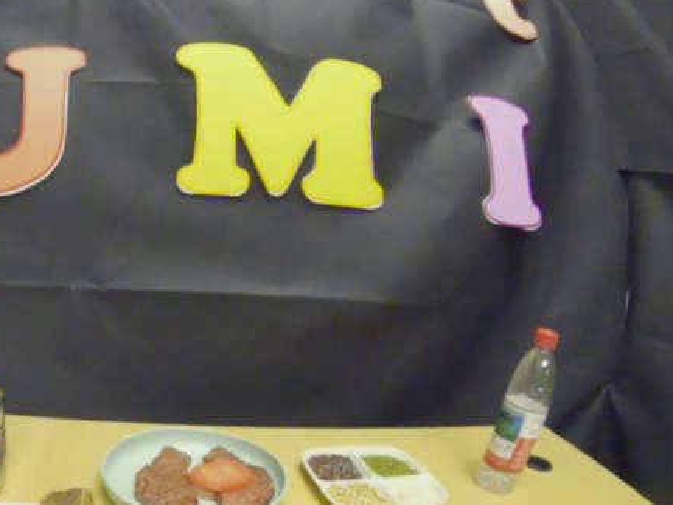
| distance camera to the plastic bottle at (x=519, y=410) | 59 cm. |
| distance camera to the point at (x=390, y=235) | 94 cm. |
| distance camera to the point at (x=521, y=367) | 61 cm. |
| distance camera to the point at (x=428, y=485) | 56 cm. |
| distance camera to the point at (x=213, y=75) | 81 cm. |
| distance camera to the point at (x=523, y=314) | 110 cm. |
